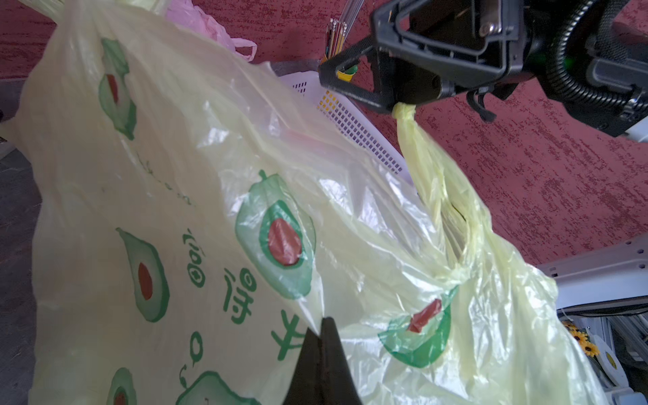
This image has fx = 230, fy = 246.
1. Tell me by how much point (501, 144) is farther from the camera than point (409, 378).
47.1 centimeters.
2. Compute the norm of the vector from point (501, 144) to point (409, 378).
67.7 centimeters.
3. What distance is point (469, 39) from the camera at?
13.6 centimeters.
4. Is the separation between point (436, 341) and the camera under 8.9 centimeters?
Nope.
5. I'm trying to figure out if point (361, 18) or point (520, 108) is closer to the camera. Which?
Point (520, 108).
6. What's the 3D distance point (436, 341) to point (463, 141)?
66.3 centimeters.
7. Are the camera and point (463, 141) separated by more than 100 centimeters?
Nope.
